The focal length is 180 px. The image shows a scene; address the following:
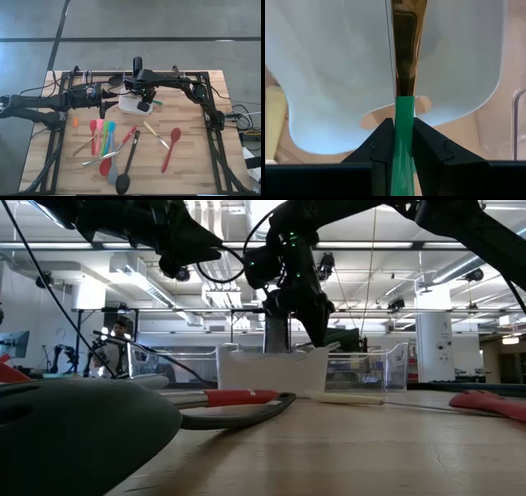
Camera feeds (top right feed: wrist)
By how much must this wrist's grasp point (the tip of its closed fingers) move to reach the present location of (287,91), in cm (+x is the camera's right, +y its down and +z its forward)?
(-8.1, -2.2, 1.0)

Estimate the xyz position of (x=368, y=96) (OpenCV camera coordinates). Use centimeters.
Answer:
(-2.9, -0.2, 19.0)

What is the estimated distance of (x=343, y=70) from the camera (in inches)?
6.73

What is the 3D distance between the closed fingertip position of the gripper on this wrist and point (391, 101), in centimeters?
9.1

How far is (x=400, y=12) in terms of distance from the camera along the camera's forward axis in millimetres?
77

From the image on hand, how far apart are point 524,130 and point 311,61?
11.51 inches

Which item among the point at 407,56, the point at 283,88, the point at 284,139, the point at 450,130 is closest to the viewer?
the point at 407,56

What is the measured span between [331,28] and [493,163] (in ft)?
0.503

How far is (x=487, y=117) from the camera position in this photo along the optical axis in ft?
0.782

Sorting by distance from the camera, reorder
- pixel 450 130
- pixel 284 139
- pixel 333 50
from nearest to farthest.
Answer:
pixel 333 50 < pixel 284 139 < pixel 450 130

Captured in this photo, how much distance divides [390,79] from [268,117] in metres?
0.138

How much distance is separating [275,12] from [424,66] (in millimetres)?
136

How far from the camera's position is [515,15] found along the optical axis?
0.566 ft

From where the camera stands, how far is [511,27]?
0.583 ft

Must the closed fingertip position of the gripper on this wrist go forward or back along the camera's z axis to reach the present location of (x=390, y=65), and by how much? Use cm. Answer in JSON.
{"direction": "forward", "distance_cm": 6.7}

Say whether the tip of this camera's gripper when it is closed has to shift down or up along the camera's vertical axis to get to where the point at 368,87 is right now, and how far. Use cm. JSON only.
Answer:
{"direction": "up", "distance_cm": 3.0}

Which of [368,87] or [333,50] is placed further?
[368,87]

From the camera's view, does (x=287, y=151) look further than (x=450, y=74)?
Yes

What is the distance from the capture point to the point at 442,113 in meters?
0.121

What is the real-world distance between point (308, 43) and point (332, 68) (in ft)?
0.099

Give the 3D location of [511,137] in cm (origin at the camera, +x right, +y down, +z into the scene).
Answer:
(16.9, 5.8, 26.5)

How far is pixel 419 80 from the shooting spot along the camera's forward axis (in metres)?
0.192

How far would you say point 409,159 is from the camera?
0.090 metres

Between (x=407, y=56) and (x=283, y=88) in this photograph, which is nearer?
(x=407, y=56)

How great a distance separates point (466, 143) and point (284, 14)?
0.862 feet

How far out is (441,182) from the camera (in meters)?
0.063

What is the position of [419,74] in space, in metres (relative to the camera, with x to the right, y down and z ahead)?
(0.025, -0.025, 0.190)
